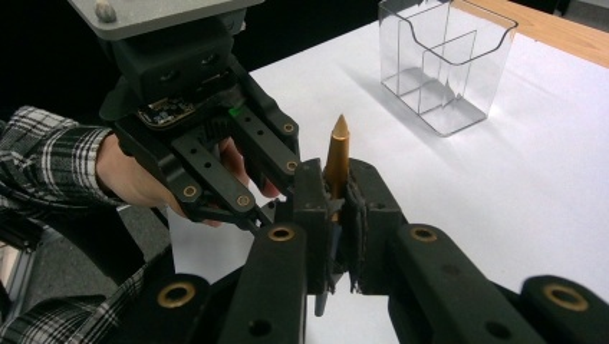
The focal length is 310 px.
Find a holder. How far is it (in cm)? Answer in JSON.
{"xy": [445, 65], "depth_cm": 26.7}
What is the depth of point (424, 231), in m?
0.072
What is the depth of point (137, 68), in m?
0.121
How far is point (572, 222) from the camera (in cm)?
23.9
